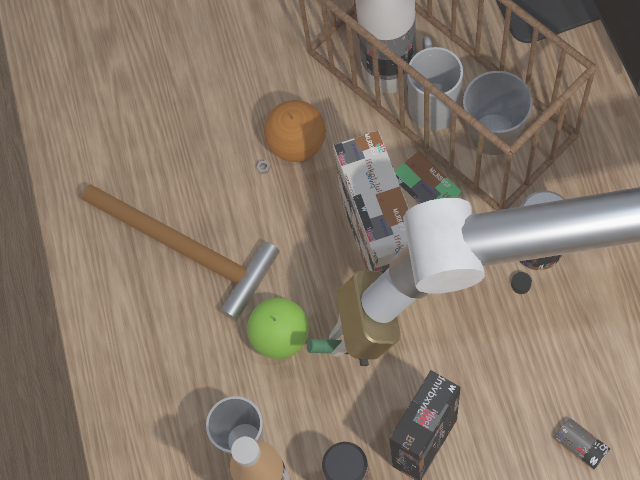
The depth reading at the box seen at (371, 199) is 1.5m.
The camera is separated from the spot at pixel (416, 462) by 1.5m.
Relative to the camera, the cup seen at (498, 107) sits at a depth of 1.7m.
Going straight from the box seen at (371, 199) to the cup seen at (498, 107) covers 0.3m.
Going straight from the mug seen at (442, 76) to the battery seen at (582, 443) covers 0.5m.
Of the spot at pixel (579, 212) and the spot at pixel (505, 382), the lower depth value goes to the spot at pixel (579, 212).
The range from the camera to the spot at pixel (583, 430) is 1.6m.
